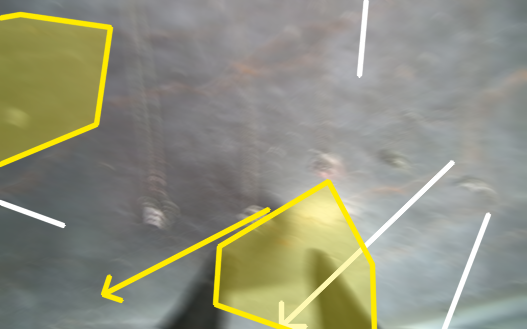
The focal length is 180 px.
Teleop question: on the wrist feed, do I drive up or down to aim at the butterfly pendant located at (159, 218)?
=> up
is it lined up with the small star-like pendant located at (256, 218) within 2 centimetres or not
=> yes
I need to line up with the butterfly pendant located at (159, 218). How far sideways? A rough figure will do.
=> 6 centimetres left
